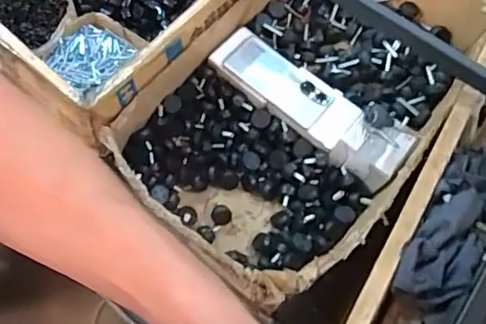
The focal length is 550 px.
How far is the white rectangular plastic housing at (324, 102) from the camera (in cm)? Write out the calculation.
Edge pixels: (226, 39), (399, 167)
Real size ≈ 31.3 cm
Size in pixels = √((399 − 226)² + (167 − 39)²) = 215 px
Distance = focal length × real size ÷ size in pixels = 550 × 31.3 ÷ 215 = 80.1 cm
